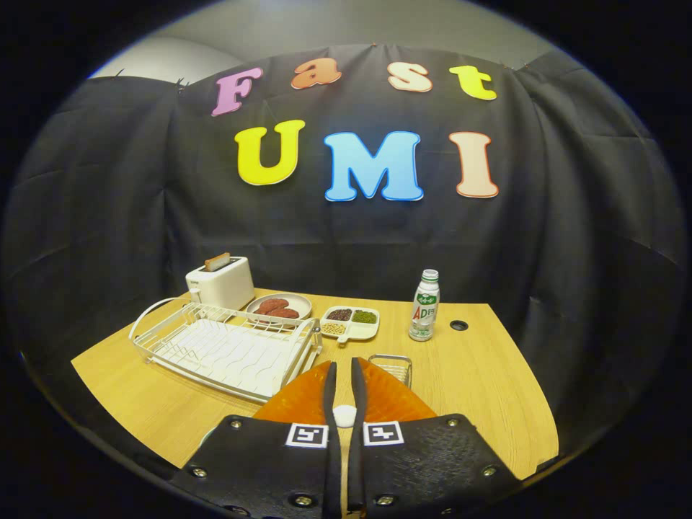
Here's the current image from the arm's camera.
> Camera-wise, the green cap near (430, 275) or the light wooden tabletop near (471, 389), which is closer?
The light wooden tabletop.
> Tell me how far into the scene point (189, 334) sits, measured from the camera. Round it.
Roughly 50 centimeters.
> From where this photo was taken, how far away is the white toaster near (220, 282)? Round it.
Roughly 59 centimeters.
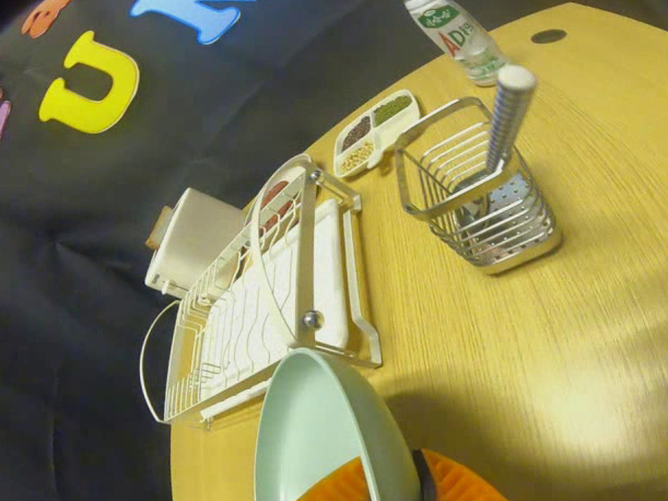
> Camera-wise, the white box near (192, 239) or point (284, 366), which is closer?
Point (284, 366).
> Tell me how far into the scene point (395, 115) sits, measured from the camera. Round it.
Roughly 50 centimeters.
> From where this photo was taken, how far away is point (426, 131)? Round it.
Roughly 44 centimeters.
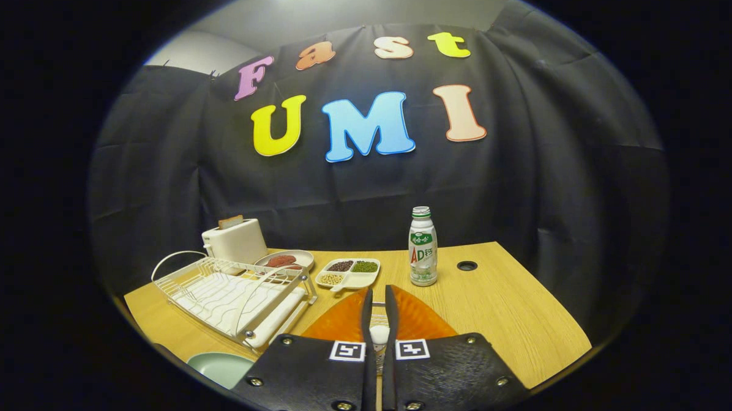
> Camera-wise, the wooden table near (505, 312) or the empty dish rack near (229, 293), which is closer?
The wooden table.
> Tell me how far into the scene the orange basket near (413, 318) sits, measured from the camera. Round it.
Roughly 9 centimeters.
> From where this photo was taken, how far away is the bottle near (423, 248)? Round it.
Roughly 39 centimeters.
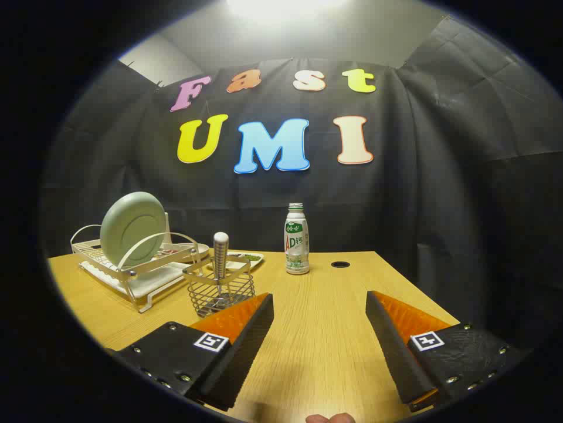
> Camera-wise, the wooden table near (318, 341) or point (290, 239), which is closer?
The wooden table near (318, 341).
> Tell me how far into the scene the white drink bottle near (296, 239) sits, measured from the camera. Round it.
Roughly 45 centimeters.
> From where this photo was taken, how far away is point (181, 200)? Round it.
Roughly 88 centimeters.
